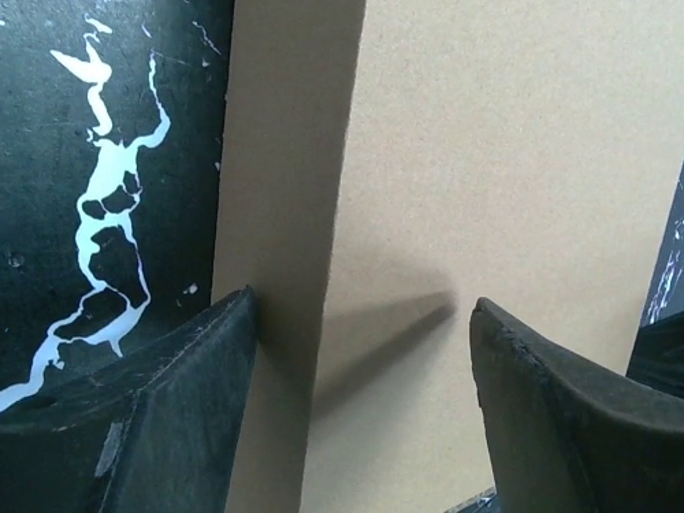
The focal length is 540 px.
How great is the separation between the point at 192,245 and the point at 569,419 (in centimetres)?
12.3

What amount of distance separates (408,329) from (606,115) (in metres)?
0.098

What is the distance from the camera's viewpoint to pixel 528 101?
0.465 feet

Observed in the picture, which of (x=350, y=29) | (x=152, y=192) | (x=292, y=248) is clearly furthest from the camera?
(x=152, y=192)

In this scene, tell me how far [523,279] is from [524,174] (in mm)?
35

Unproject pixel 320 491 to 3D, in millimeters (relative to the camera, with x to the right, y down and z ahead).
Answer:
(-5, 60, 139)

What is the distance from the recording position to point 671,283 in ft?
1.584

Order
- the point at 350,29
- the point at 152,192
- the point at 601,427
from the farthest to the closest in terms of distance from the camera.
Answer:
the point at 152,192 > the point at 350,29 > the point at 601,427

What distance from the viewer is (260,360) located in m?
0.146

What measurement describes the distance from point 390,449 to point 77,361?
0.092 metres

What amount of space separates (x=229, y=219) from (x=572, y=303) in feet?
0.410

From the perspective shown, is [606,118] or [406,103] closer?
[406,103]

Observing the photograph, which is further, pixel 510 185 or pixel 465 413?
pixel 465 413

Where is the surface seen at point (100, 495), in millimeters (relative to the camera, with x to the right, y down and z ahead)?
(-29, 29, 67)

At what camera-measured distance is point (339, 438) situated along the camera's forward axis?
0.137m

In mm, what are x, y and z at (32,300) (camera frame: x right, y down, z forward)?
(-80, 11, 142)

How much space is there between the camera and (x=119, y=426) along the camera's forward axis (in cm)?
7.2

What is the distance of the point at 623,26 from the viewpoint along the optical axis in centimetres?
15.8

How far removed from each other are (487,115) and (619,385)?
0.076 m

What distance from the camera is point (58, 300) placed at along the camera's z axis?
0.481 feet

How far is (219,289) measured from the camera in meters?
0.168

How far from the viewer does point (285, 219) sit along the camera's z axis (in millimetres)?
132

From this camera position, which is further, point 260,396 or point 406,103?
point 260,396
